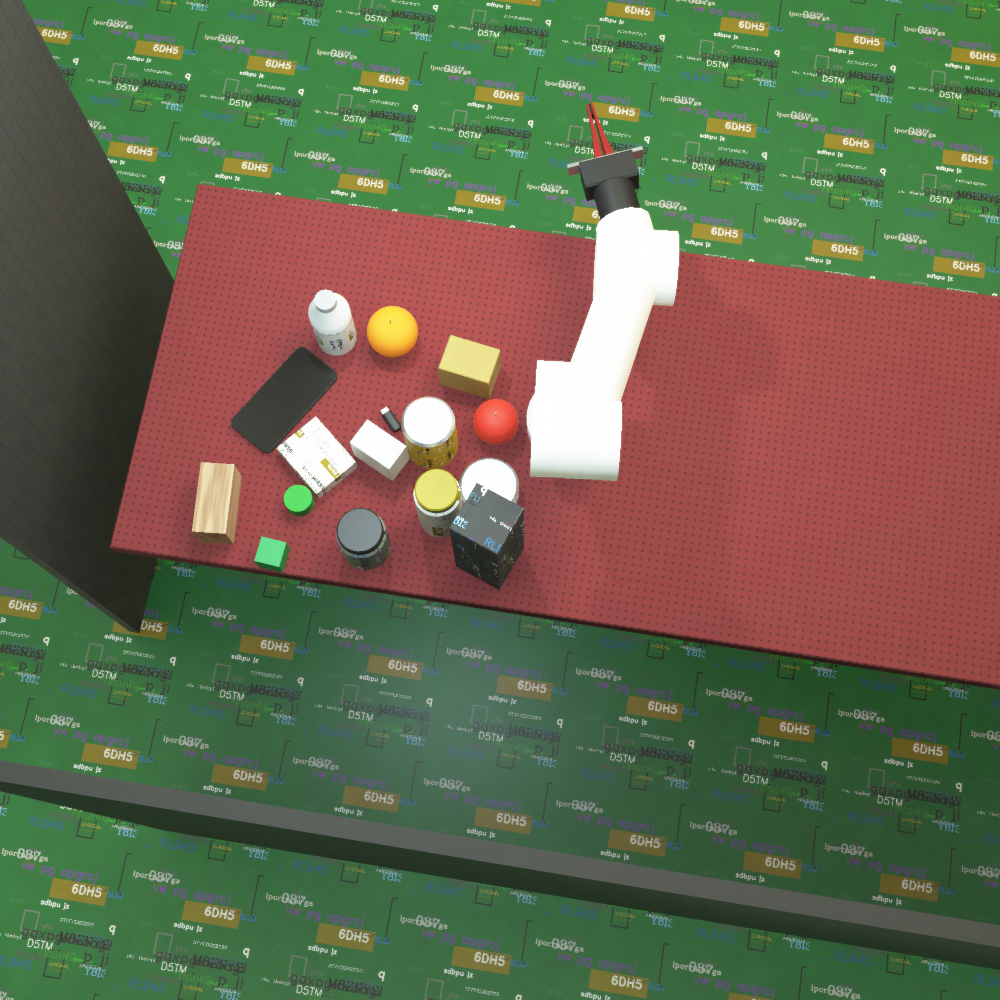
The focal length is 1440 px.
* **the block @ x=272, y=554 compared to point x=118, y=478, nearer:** the block @ x=272, y=554
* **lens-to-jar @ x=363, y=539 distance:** 1.95 metres
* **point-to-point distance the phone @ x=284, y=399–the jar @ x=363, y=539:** 0.28 metres
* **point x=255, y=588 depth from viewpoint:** 2.76 metres
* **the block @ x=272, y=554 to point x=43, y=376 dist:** 0.43 metres
